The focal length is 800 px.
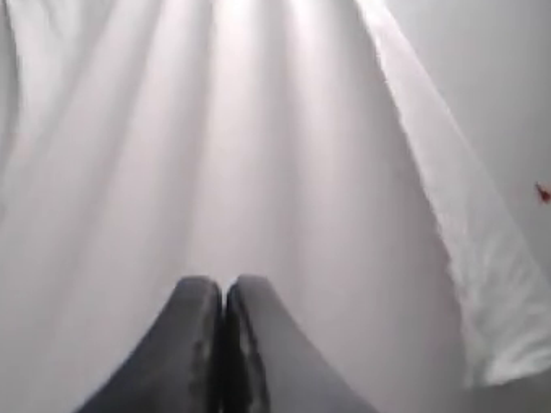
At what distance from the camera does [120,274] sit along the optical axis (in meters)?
0.880

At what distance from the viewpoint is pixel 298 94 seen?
2.896 feet

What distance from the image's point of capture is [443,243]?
914 mm

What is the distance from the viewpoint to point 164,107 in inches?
34.55

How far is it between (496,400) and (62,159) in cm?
58.0

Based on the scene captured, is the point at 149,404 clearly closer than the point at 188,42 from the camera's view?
Yes

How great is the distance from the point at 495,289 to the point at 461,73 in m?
0.243

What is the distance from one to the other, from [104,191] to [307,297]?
25.8 cm

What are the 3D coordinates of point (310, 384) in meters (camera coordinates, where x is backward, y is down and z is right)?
(-0.086, 0.019, 0.004)

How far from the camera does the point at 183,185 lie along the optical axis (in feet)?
2.899

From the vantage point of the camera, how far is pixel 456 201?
900 millimetres

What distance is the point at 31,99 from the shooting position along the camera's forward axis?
896 millimetres

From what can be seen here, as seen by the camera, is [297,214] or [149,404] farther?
[297,214]

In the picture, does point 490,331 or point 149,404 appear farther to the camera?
point 490,331

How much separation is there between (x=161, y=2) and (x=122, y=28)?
5.4 cm

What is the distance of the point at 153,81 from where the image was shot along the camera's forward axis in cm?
87.4

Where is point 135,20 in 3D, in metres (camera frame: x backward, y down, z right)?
(-0.878, -0.210, -0.157)

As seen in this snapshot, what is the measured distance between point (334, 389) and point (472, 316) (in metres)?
0.878

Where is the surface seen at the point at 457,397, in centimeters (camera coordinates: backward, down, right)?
(-98.3, 22.3, 21.2)

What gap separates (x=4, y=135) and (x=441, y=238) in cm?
51.2

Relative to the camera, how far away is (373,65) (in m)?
0.867
